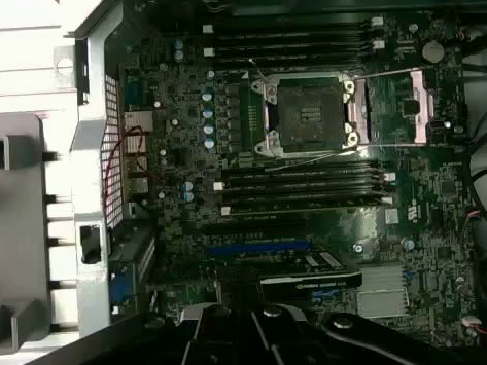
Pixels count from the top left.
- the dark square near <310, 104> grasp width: 5.7 centimeters
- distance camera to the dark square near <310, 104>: 36.3 centimeters
